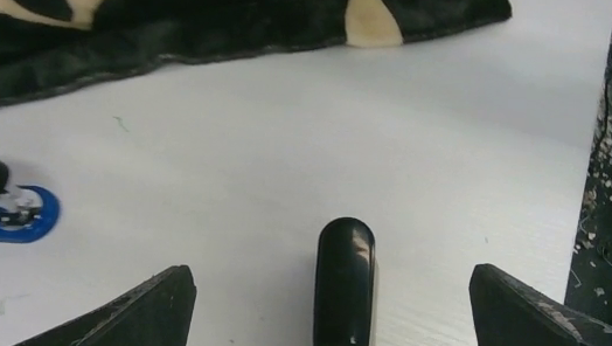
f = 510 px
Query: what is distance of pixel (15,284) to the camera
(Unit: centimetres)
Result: Approximately 30.5 centimetres.
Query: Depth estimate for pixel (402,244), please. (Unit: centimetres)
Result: Approximately 30.3 centimetres.
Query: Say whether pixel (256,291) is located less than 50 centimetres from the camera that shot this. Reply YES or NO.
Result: YES.
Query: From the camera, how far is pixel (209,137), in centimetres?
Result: Approximately 34.9 centimetres.
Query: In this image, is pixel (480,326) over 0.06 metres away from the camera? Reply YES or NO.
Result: YES.
